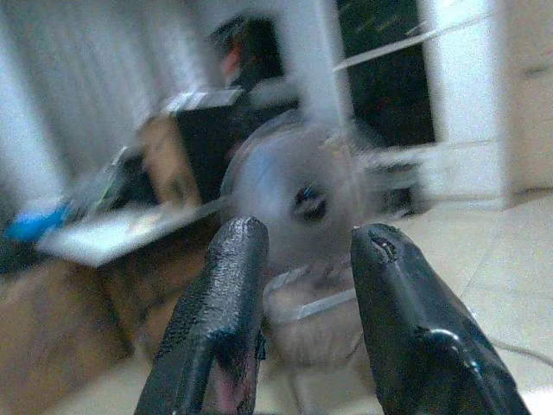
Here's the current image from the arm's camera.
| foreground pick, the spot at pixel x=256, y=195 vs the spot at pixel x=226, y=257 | The spot at pixel x=226, y=257. |
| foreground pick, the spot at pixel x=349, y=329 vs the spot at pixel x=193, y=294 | The spot at pixel x=193, y=294. |
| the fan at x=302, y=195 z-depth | 910 mm. |
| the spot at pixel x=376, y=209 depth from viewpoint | 991 mm. |
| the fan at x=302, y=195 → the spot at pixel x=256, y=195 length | 122 mm. |
